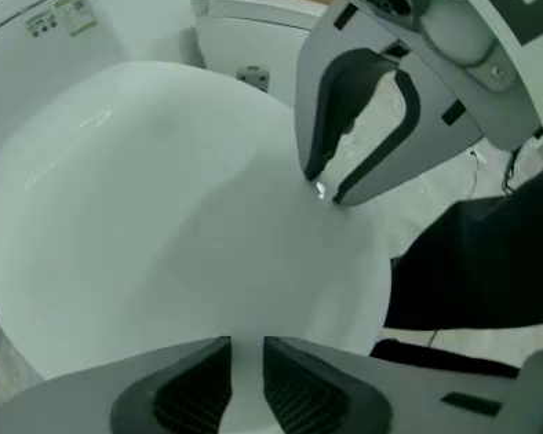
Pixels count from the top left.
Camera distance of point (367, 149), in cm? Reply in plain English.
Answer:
It's about 91.8 centimetres away.
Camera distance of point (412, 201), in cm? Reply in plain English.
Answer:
It's about 81.0 centimetres away.
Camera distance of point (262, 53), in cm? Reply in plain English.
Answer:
It's about 62.7 centimetres away.
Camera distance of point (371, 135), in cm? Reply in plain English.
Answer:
It's about 97.7 centimetres away.
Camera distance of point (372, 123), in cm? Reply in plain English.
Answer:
It's about 103.3 centimetres away.
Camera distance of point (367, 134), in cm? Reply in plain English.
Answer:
It's about 97.5 centimetres away.
